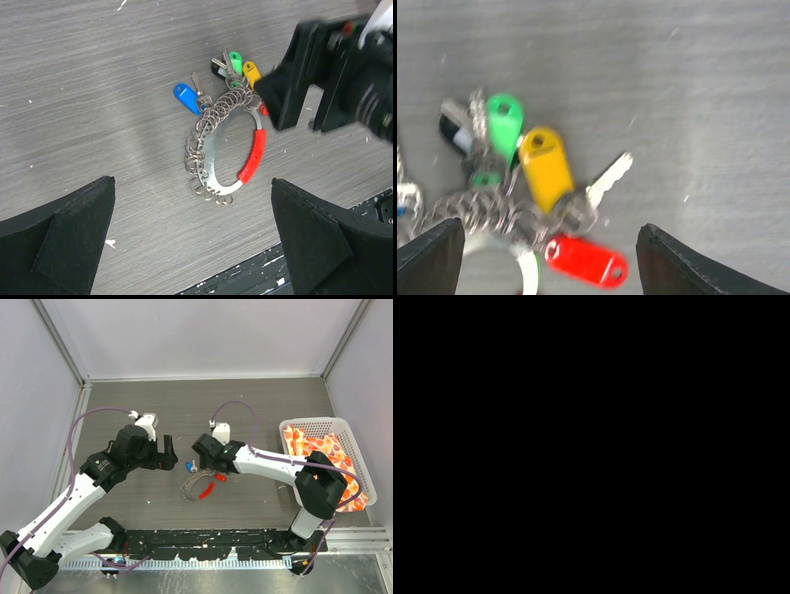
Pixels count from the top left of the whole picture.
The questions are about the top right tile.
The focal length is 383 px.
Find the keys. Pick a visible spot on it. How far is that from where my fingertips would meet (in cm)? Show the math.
Where the fingertips would meet: at (548, 232), depth: about 14.9 cm
Keys: at (522, 159), depth: about 20.0 cm
Ahead = object depth - fingertip depth = 20.0 - 14.9 = 5.1 cm
Right of the fingertips: about -1.5 cm
Down from the fingertips: about -3.2 cm
Distance = sqrt(ahead^2 + right^2 + down^2) = sqrt(5.1^2 + (-1.5)^2 + (-3.2)^2) = 6.2 cm
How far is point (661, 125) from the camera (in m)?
0.200
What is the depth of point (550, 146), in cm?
19.9
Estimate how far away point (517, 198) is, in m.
0.209
